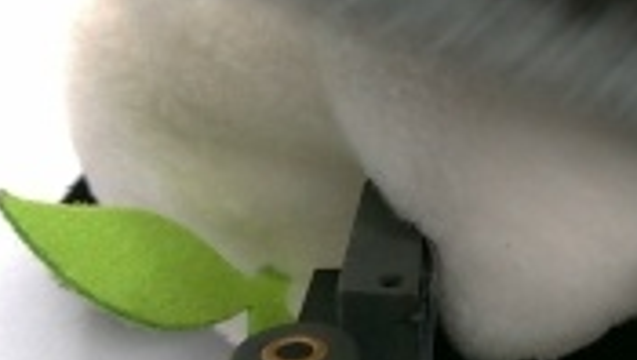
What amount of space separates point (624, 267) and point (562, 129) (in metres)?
0.017

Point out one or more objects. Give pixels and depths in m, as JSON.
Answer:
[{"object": "plush toy", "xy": [493, 241], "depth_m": 0.084}]

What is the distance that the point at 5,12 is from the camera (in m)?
0.210

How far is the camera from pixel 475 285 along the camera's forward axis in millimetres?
86

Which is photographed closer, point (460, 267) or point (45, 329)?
point (460, 267)

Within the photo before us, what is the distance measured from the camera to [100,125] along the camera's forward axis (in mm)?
128

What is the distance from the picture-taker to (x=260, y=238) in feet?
0.430

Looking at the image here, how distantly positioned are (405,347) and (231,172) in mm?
50

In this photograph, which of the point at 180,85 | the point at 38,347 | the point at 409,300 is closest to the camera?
the point at 409,300

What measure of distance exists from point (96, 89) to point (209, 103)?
0.98 inches

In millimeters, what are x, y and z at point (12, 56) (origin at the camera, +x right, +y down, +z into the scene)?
(-72, -30, 204)

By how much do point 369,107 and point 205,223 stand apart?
0.057 metres

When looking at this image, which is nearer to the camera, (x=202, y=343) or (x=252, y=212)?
(x=252, y=212)

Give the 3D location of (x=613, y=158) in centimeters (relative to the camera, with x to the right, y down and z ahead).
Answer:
(3.1, -0.2, 7.9)

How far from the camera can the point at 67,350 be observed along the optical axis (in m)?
0.170

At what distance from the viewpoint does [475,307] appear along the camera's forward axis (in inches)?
3.43

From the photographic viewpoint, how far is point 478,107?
0.260 ft

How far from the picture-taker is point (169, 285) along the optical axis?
13.5 centimetres
